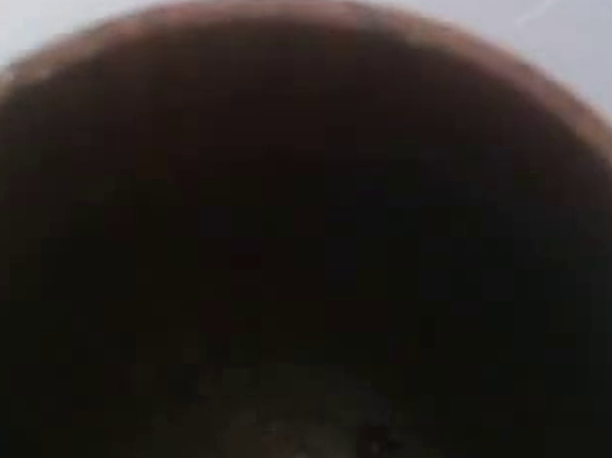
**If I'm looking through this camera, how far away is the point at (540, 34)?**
38.1 cm.

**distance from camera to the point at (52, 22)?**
43.3 cm.

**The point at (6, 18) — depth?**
43.8 cm.

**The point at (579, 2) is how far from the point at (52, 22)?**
22.9 cm.

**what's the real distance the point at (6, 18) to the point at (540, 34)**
23.8 cm.

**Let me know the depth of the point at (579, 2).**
37.4 cm.

